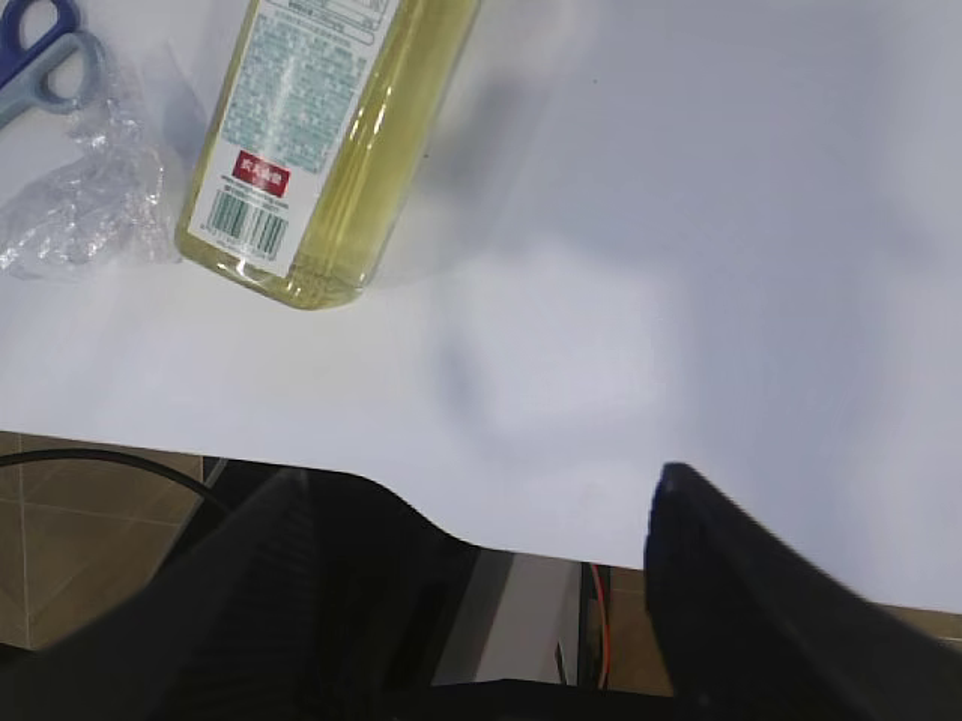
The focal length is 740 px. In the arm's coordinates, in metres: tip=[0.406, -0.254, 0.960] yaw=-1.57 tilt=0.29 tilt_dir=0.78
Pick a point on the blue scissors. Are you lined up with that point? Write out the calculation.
Blue scissors: at (24, 66)
Going straight down, the gripper lands at: (560, 302)
Error right in the picture ≈ -0.223 m
Error up in the picture ≈ 0.091 m
Picture right, in the arm's axes = (cos(yaw), sin(yaw)) = (cos(-1.57), sin(-1.57)) = (0.001, -1.000)
Picture up, in the arm's axes = (-sin(yaw), cos(yaw)) = (1.000, 0.001)
Move = error right · picture right + error up · picture up = -0.223 · (0.001, -1.000) + 0.091 · (1.000, 0.001) = (0.091, 0.223) m
New position = tip + move = (0.406, -0.254) + (0.091, 0.223) = (0.497, -0.031) m
Distance to move = √(0.091² + 0.223²) = 0.241 m
Lined up (within 0.02 m)? 0.241 ≥ 0.02, so no
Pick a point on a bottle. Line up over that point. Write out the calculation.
Bottle: at (335, 83)
Going straight down, the gripper lands at: (560, 302)
Error right in the picture ≈ -0.067 m
Error up in the picture ≈ 0.076 m
Picture right, in the arm's axes = (cos(yaw), sin(yaw)) = (cos(-1.57), sin(-1.57)) = (0.001, -1.000)
Picture up, in the arm's axes = (-sin(yaw), cos(yaw)) = (1.000, 0.001)
Move = error right · picture right + error up · picture up = -0.067 · (0.001, -1.000) + 0.076 · (1.000, 0.001) = (0.076, 0.067) m
New position = tip + move = (0.406, -0.254) + (0.076, 0.067) = (0.482, -0.187) m
Distance to move = √(0.076² + 0.067²) = 0.101 m
Lined up before moving (within 0.02 m)? 0.101 ≥ 0.02, so no
